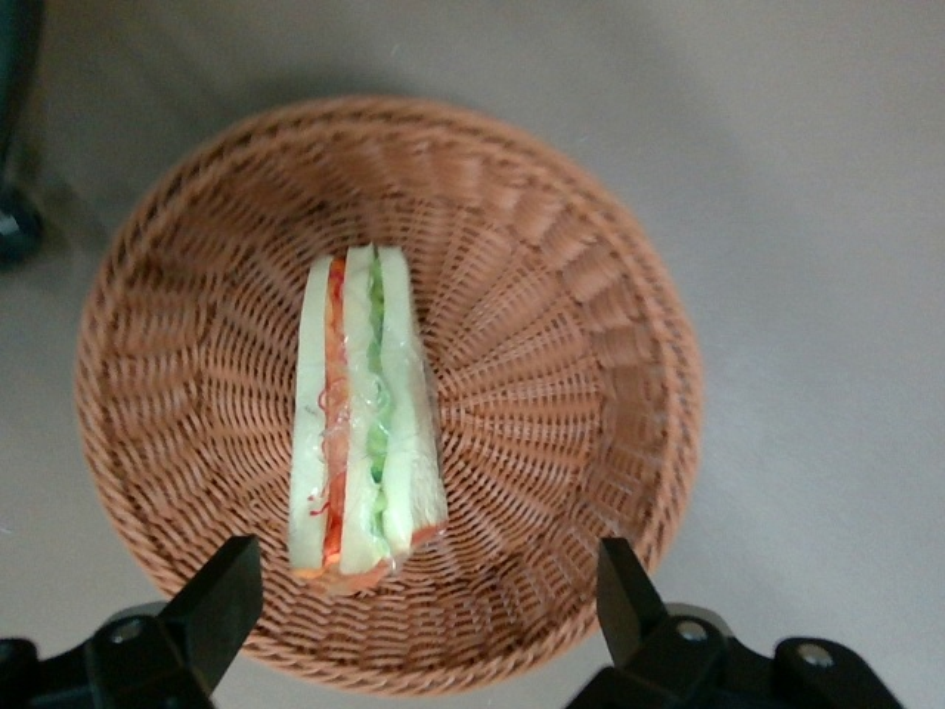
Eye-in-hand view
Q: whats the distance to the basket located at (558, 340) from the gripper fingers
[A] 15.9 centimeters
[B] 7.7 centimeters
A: A
